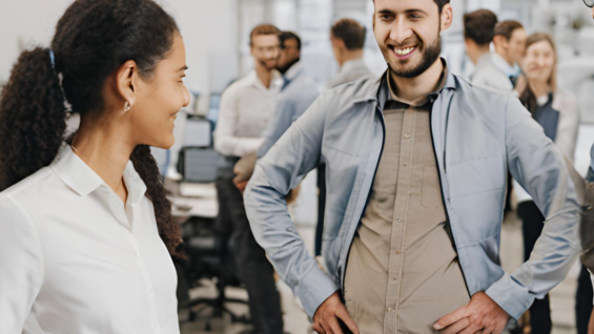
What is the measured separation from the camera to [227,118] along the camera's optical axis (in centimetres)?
522

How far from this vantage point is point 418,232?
1.87 m

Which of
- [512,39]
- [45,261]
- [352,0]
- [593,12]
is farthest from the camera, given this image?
[352,0]

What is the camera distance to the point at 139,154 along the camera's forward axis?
152cm

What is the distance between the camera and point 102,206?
1285mm

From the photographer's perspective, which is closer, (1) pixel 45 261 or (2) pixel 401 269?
(1) pixel 45 261

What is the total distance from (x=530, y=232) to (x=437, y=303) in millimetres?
2629

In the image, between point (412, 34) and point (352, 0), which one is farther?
point (352, 0)

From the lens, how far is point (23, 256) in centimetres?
114

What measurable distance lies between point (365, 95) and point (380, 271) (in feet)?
1.56

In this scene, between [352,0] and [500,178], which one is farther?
[352,0]

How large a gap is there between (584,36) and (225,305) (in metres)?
5.11

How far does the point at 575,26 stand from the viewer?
27.5 ft

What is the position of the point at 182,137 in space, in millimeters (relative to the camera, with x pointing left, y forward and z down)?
(976, 6462, -258)

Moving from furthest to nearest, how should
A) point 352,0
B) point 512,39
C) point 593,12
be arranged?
point 352,0
point 512,39
point 593,12

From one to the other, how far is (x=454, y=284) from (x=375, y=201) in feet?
0.96

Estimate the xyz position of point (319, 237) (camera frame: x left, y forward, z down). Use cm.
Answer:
(-14, 450, 43)

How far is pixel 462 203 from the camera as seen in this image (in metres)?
1.86

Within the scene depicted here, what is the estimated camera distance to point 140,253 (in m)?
1.32

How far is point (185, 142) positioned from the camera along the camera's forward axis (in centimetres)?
628

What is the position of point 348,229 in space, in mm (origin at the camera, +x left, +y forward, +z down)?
(-136, 1946, 164)

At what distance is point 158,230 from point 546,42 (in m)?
3.56

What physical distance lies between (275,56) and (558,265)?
3.44m
